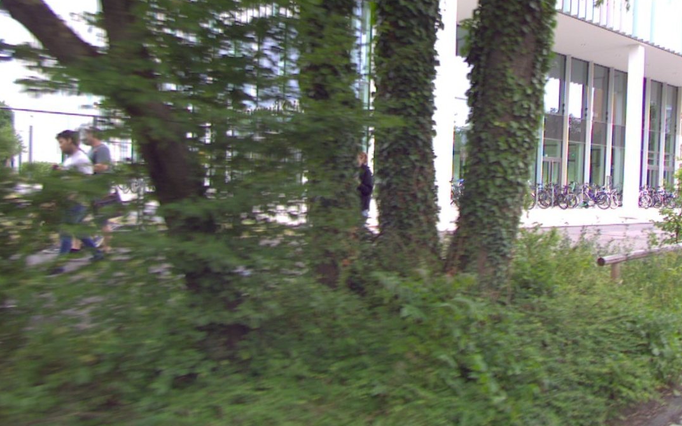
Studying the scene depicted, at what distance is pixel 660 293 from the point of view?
6159 mm

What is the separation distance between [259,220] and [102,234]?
136 centimetres

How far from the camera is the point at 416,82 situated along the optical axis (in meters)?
5.27

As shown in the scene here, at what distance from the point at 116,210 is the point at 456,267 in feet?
7.72

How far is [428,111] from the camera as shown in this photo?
5.33 meters

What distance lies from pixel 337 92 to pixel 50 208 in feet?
5.87

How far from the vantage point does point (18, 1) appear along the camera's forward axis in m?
2.54

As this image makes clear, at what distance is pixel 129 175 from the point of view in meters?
3.16

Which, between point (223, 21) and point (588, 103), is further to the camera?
point (588, 103)

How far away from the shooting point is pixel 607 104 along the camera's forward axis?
37.6 metres

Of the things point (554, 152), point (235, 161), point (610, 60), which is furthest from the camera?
point (610, 60)

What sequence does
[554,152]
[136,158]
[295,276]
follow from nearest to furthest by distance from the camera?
[136,158]
[295,276]
[554,152]

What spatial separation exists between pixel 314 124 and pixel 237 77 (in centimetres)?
49

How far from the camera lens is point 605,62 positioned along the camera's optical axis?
36.8 metres

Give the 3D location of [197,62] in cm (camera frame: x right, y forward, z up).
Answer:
(-79, 350, 80)

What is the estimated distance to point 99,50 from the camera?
281 cm

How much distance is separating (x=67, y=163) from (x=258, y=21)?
4.44ft

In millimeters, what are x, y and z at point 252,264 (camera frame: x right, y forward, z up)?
(-522, 3769, -295)

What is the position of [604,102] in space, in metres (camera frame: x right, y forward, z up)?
(15.99, 37.68, 6.43)

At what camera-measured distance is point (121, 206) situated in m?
3.19

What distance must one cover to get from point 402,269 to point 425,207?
664 mm

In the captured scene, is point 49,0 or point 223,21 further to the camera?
point 223,21

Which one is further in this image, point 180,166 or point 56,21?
point 180,166
